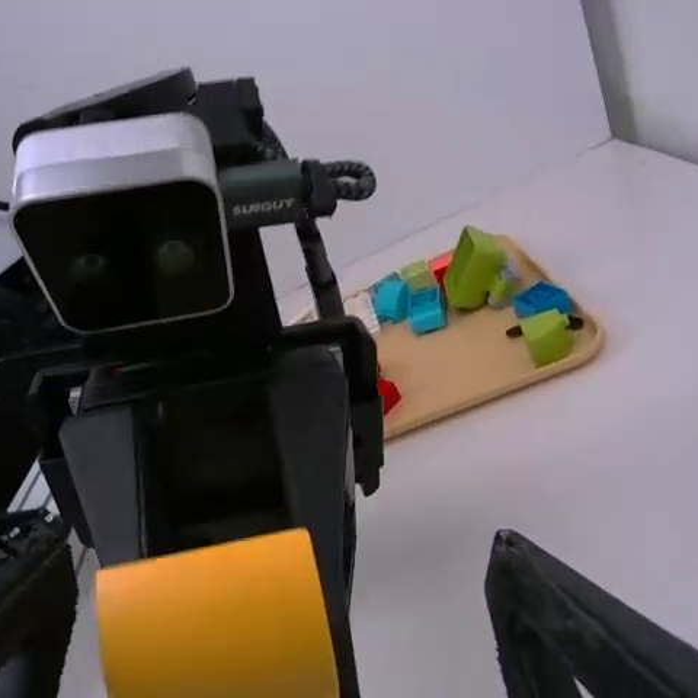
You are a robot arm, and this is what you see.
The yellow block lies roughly 1.6cm from the fingertips.
